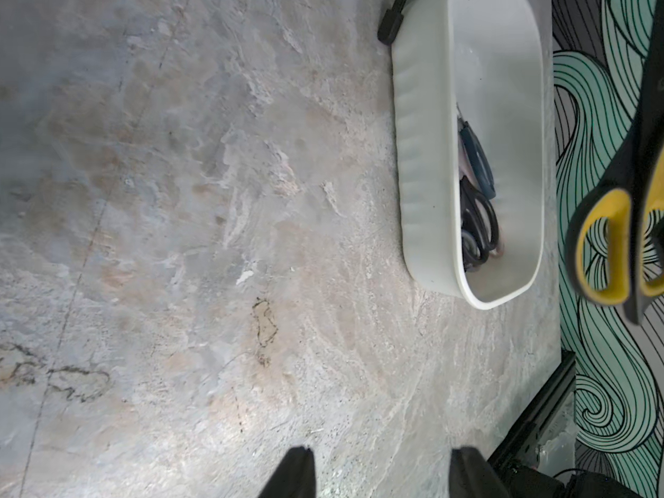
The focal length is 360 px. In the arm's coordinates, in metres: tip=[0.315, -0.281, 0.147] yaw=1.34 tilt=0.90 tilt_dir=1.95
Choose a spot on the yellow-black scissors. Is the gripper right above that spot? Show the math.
Yellow-black scissors: pixel (634, 190)
Going straight down, the gripper lands at: (198, 364)
Offset right in the image ≈ 0.147 m
Offset up in the image ≈ 0.085 m
Image right, in the arm's axes = (cos(yaw), sin(yaw)) = (cos(1.34), sin(1.34)) = (0.229, 0.973)
Image up, in the arm's axes = (-sin(yaw), cos(yaw)) = (-0.973, 0.229)
Move = offset right × image right + offset up × image up = 0.147 × (0.229, 0.973) + 0.085 × (-0.973, 0.229) = (-0.049, 0.162) m
Target = tip + move = (0.315, -0.281) + (-0.049, 0.162) = (0.266, -0.119) m
Distance to move = √((-0.049)² + 0.162²) = 0.169 m
Lined up (within 0.02 m)? 0.169 ≥ 0.02, so no
